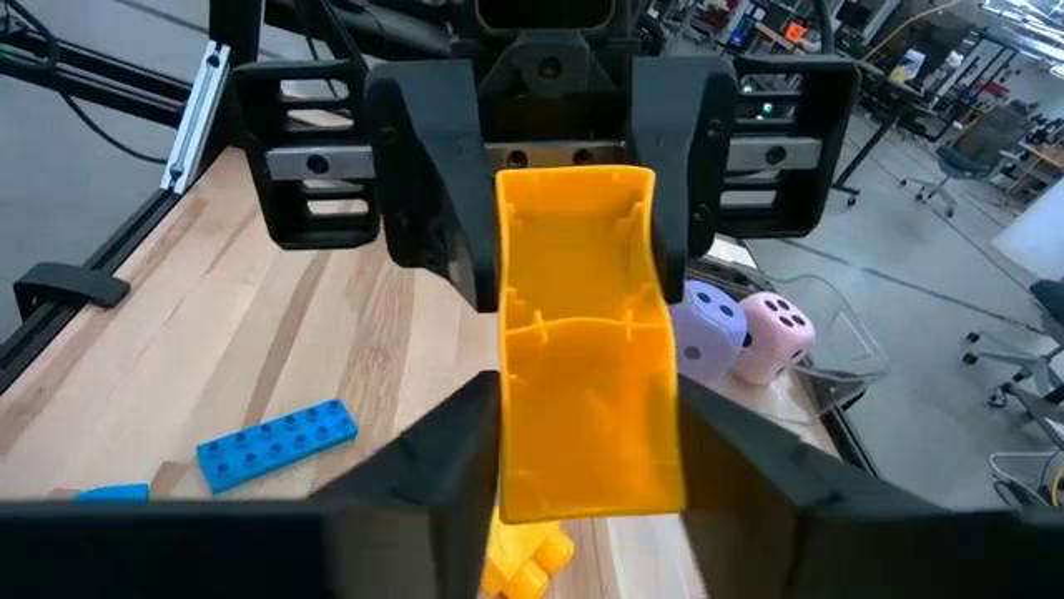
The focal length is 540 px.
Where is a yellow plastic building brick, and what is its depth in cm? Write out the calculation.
Location: (589, 458)
Edges: (576, 167), (592, 514)
Apparent size = sqrt((592 - 576)**2 + (514 - 167)**2) = 347 px
Physical size ~ 6.5 cm
Depth = focal length * physical size / apparent size = 540 * 6.5 / 347 = 10.1 cm
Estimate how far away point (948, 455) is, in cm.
241.3
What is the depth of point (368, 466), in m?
0.066
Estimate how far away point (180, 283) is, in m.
0.431
